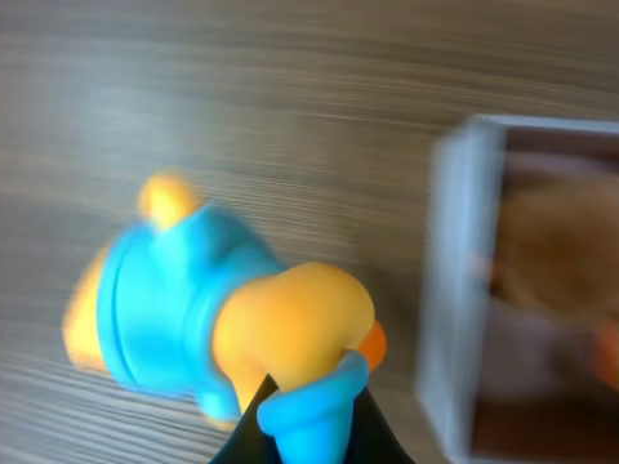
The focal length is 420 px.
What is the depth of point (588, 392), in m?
0.312
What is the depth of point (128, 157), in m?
0.320
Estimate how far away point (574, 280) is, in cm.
24.2
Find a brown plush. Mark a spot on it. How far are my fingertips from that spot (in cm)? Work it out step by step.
Where the fingertips would meet: at (313, 380), depth: about 9.5 cm
Brown plush: at (579, 250), depth: about 23.9 cm
Forward = object depth - fingertip depth = 23.9 - 9.5 = 14.4 cm
Right of the fingertips: about 15.2 cm
Down from the fingertips: about -2.3 cm
Straight-line distance = sqrt(forward^2 + right^2 + down^2) = sqrt(14.4^2 + 15.2^2 + (-2.3)^2) = 21.1 cm
